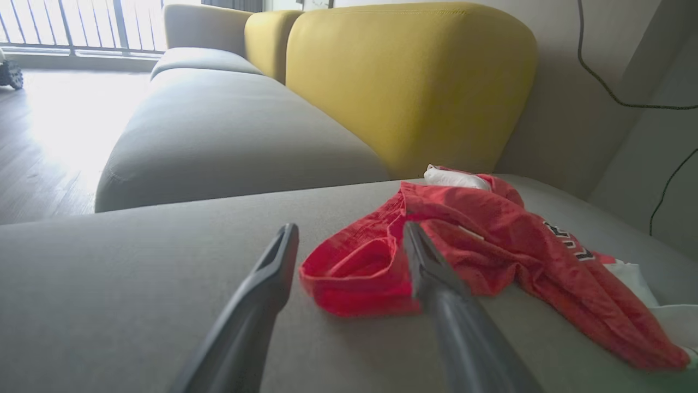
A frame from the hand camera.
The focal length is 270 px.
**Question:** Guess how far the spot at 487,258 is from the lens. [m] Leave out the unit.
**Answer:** 0.245

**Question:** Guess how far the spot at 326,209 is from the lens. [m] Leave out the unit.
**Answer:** 0.328

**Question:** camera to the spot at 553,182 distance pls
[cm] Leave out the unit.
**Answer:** 62.8

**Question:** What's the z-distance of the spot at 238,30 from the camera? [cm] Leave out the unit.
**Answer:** 211.8

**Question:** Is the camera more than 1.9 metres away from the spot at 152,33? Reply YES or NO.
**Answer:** YES

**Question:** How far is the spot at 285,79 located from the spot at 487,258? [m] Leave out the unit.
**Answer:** 1.434

